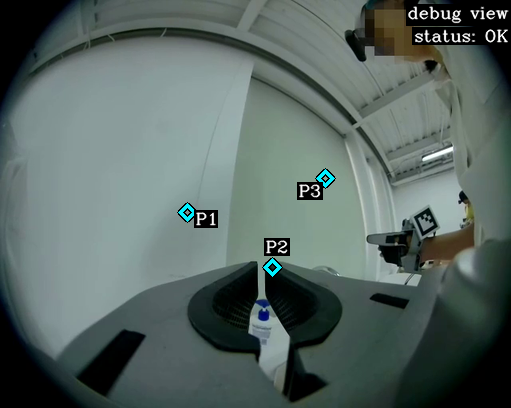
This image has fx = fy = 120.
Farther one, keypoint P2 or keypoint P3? keypoint P3
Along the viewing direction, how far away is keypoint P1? 0.301 metres
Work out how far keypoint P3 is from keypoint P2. 1.006 metres
